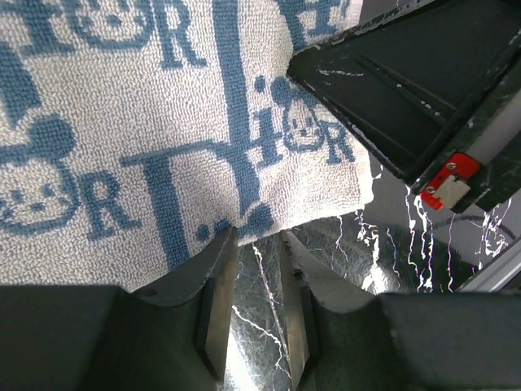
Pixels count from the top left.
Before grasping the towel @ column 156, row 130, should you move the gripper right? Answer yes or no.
no

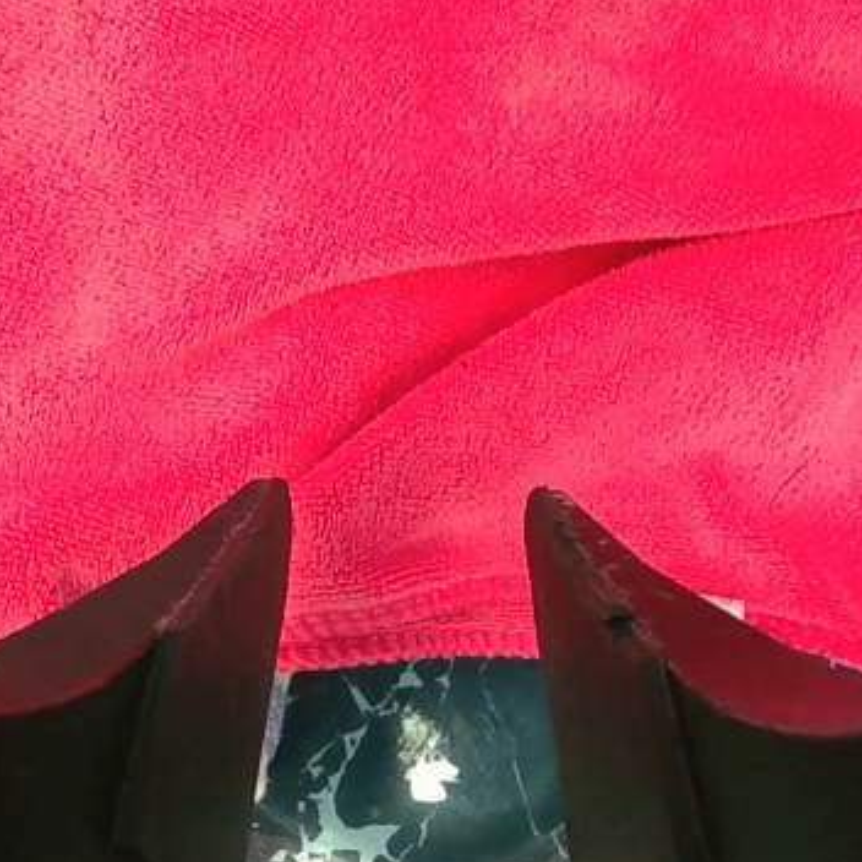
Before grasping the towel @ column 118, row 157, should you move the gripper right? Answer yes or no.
no

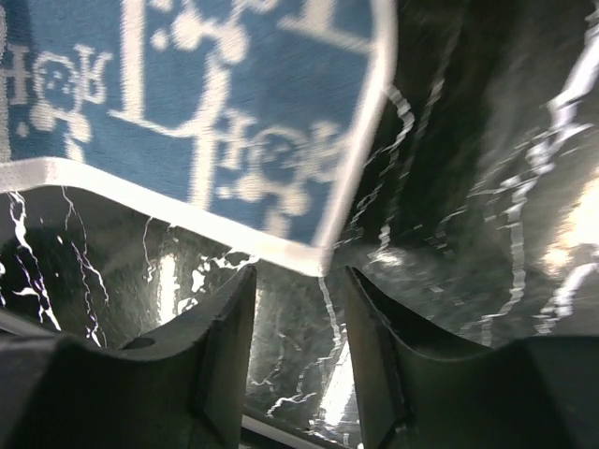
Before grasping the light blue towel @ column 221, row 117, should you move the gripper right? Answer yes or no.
no

